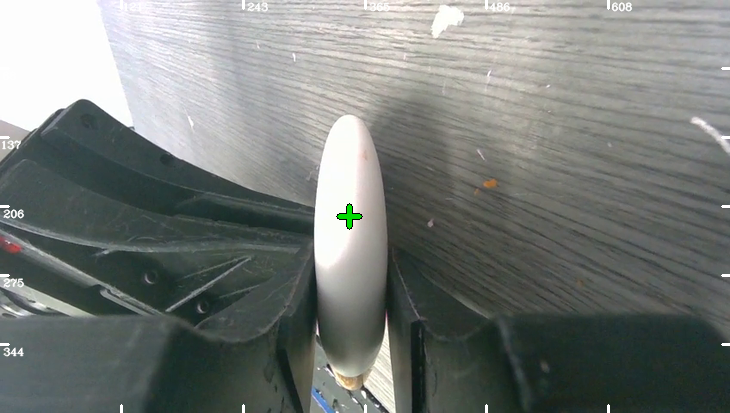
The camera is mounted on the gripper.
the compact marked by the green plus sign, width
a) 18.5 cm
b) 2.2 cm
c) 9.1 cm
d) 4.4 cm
b)
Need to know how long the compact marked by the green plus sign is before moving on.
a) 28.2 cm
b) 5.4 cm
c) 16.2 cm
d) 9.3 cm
d)
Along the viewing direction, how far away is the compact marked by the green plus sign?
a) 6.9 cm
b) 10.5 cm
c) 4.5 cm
b)
